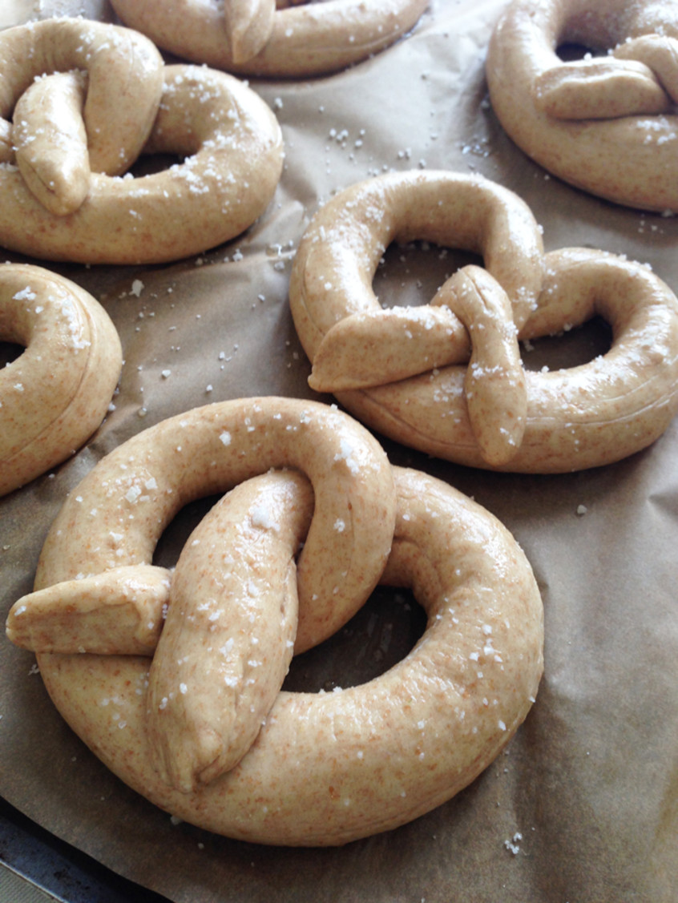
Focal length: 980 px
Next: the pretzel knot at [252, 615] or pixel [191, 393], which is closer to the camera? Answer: The pretzel knot at [252, 615].
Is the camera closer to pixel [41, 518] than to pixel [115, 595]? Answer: Nope.
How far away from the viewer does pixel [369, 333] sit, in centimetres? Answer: 26.0 cm.
